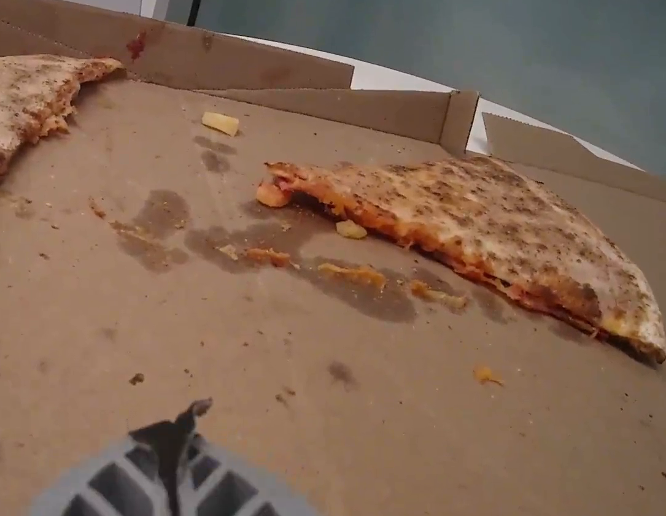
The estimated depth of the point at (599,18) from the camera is 77 cm.
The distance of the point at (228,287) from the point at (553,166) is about 39 cm.
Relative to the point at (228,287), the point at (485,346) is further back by 3 cm.
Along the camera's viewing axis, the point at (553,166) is 52 cm out.
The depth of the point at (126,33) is 35 cm.
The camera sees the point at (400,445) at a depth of 18 cm.
